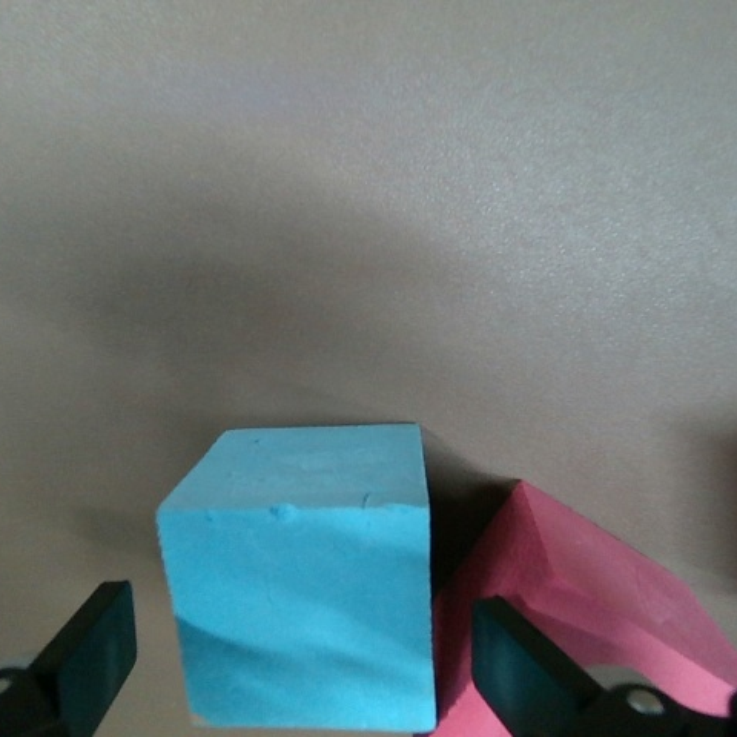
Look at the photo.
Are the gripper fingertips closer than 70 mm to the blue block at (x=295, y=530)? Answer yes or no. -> yes
